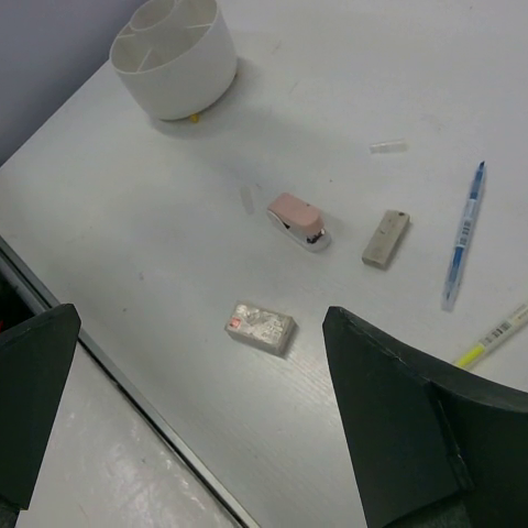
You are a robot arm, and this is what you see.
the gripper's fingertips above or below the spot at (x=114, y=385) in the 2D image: above
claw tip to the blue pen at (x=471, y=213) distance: 30.7cm
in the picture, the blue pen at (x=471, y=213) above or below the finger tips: above
